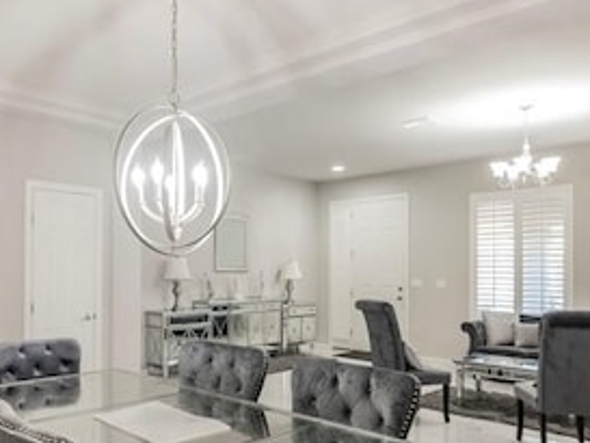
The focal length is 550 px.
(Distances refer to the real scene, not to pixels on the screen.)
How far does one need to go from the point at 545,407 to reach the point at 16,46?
425 centimetres

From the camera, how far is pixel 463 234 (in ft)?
25.2

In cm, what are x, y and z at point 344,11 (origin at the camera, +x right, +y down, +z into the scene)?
(24, -115, 322)

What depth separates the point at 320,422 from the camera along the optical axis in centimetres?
225

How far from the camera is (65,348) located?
318cm

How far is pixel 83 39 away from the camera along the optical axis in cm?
332

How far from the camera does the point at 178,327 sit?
5.86 m

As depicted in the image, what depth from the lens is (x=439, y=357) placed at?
7.75m

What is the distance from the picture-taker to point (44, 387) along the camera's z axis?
2703mm

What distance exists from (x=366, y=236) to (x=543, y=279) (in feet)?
8.16

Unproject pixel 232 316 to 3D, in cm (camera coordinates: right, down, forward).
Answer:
(-84, 122, 681)

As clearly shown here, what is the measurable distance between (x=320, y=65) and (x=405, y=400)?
7.70 feet

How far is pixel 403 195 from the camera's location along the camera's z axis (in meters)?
8.28

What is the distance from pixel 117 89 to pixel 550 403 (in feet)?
12.7

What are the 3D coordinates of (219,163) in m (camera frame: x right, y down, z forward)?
(-0.34, -0.24, 2.34)

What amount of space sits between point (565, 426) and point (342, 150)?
3.62 meters

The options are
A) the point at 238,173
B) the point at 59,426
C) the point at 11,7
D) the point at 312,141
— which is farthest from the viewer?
the point at 238,173

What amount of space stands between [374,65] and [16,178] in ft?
9.56

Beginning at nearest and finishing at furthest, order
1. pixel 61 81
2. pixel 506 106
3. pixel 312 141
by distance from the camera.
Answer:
pixel 61 81
pixel 506 106
pixel 312 141

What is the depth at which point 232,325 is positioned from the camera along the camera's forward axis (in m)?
6.85

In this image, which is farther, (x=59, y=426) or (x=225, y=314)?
(x=225, y=314)

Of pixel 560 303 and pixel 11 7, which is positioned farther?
pixel 560 303

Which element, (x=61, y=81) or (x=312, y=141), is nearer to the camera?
(x=61, y=81)
